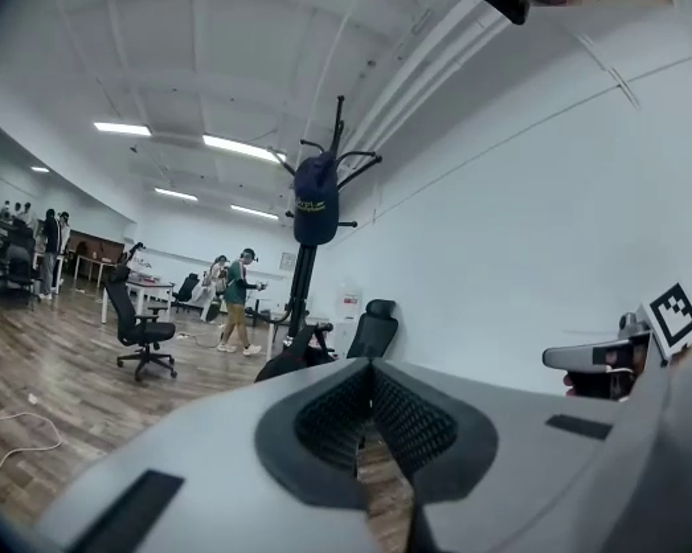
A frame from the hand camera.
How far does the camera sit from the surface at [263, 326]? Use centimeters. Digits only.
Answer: 476.0
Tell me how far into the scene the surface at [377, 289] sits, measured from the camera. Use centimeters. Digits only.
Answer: 204.9
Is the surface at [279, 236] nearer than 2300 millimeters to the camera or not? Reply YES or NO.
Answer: NO
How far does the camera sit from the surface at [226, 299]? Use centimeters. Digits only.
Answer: 277.6
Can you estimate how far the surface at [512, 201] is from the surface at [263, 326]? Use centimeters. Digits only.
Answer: 516.7
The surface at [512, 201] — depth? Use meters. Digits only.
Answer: 0.823
